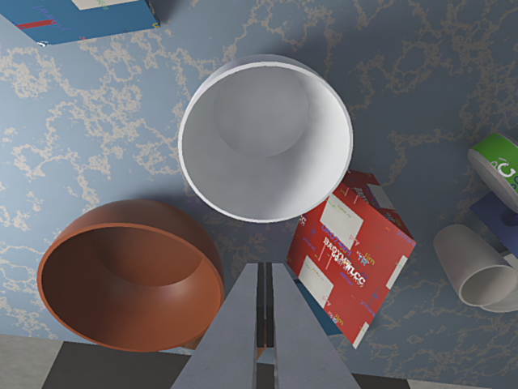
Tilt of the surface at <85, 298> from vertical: 16°
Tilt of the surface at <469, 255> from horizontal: 86°
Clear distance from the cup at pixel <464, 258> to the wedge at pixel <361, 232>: 107mm
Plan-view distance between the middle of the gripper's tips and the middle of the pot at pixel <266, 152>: 29mm
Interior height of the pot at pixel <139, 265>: 79mm
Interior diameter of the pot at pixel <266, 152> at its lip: 136mm
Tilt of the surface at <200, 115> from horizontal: 72°
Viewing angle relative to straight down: 32°
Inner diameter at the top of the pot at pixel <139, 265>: 187mm
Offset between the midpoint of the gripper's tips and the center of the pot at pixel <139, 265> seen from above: 239mm
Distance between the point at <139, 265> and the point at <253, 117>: 249mm
